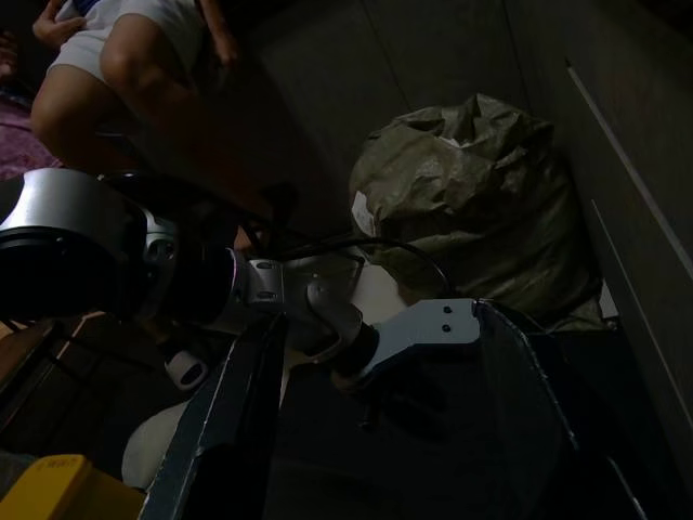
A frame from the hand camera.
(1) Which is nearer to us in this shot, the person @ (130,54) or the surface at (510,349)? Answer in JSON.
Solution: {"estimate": "surface at (510,349)"}
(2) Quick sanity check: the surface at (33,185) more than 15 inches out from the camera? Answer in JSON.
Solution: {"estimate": false}
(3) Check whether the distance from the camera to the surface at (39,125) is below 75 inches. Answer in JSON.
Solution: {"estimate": true}
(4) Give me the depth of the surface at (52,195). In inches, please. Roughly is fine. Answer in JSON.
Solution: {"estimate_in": 9}
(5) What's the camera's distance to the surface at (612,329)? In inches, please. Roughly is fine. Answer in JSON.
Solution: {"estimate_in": 36}
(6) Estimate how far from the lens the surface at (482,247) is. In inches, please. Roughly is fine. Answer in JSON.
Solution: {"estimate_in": 37}
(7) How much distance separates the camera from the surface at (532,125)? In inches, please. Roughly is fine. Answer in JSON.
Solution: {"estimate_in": 35}
